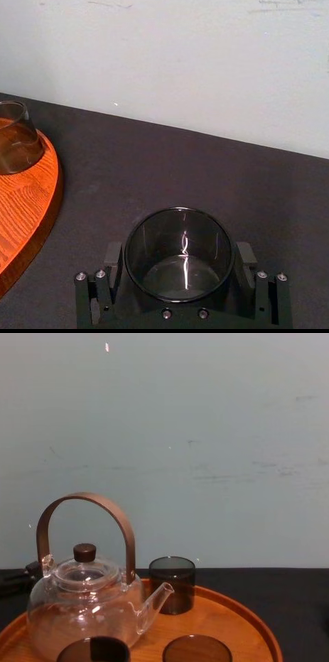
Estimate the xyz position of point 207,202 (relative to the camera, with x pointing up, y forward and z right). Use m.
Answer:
(-0.036, 0.270, 0.042)

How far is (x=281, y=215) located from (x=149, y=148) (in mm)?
167

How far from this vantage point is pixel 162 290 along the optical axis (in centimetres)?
18.7

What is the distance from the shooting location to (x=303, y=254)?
0.724ft

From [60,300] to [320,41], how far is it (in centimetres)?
31.1

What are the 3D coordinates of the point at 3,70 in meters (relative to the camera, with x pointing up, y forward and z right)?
(0.160, 0.480, -0.275)

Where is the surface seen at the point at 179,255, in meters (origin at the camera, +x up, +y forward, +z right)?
(-0.067, 0.205, 0.011)

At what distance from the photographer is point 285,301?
0.460 ft

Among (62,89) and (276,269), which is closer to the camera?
(276,269)

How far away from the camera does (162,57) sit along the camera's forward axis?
33.2cm

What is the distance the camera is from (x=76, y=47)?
1.245 feet

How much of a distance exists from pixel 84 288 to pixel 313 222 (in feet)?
0.653

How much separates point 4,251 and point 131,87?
0.807 feet

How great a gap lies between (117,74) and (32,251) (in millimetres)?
245

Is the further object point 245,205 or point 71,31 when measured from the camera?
point 71,31

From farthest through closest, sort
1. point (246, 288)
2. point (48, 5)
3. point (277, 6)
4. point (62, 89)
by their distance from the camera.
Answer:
point (62, 89), point (48, 5), point (277, 6), point (246, 288)

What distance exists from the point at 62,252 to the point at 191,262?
114 millimetres

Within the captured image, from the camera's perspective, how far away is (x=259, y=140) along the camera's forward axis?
342 millimetres

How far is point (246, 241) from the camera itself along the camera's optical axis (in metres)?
0.234

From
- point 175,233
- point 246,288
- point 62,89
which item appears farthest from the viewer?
point 62,89

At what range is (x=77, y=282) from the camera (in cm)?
14.9

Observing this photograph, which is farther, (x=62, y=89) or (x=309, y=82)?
(x=62, y=89)

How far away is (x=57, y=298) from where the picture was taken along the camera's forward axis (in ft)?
0.684
